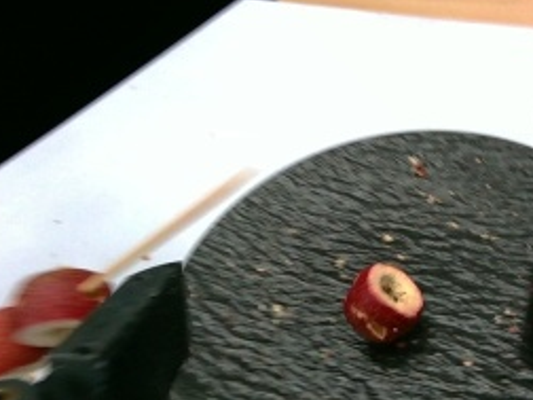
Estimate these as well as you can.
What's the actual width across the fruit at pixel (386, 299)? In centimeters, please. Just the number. 3.1
